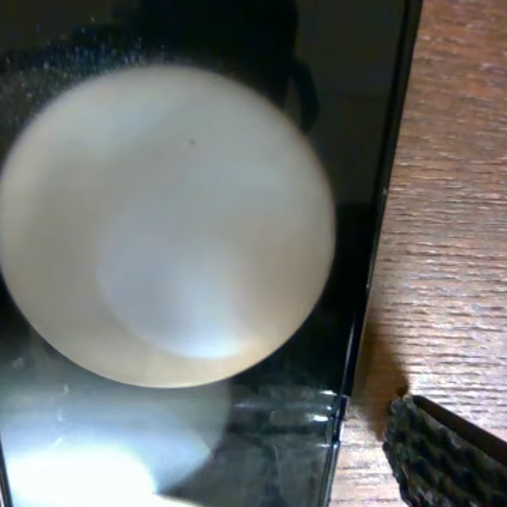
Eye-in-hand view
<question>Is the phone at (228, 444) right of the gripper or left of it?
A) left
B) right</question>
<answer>B)</answer>
